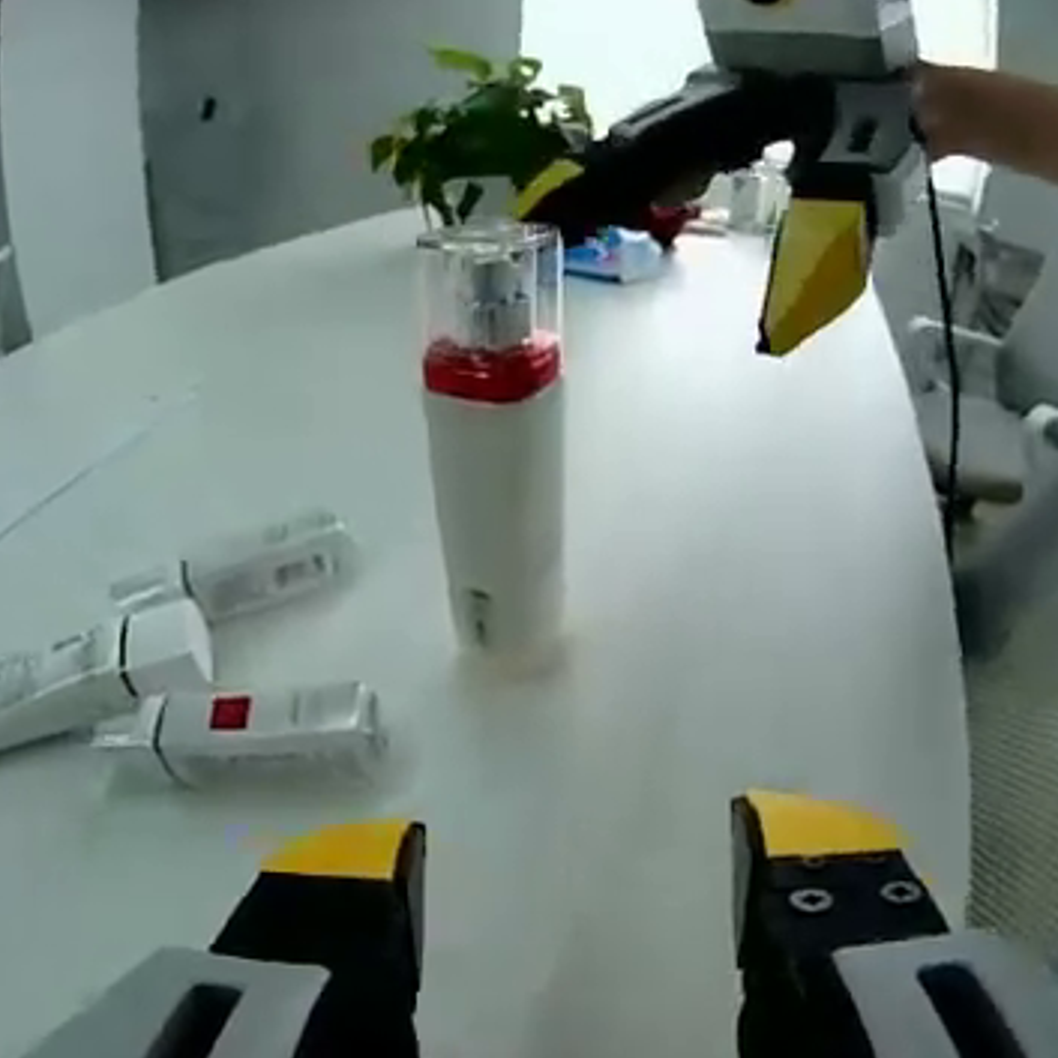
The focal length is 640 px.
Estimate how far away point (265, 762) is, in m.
0.192
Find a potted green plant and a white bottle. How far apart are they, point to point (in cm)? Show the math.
Potted green plant: at (472, 145), depth ≈ 81.2 cm
White bottle: at (490, 274), depth ≈ 17.3 cm
Gap in the image plane ≈ 48.8 cm
Depth gap = 81.2 - 17.3 = 63.9 cm
Straight-line distance = √(gap in the image plane² + depth gap²) = √(48.8² + 63.9²) = 80.4 cm
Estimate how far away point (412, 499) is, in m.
0.354
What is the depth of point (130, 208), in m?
2.072
